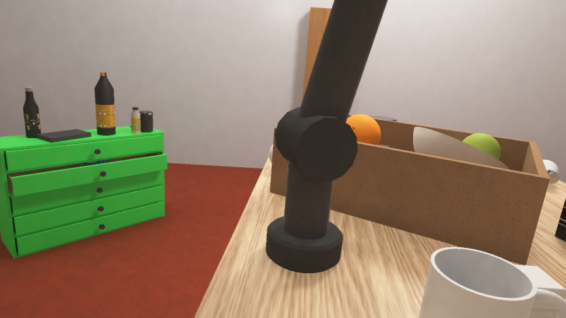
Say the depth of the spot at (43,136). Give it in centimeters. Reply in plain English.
169 centimeters or so.
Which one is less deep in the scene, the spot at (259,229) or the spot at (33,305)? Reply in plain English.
The spot at (259,229).
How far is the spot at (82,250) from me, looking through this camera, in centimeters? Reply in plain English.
Close to 177 centimeters.
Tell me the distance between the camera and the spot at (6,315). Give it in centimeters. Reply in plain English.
About 131 centimeters.
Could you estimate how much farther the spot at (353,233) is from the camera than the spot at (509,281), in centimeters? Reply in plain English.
The spot at (353,233) sits 21 centimeters further back.
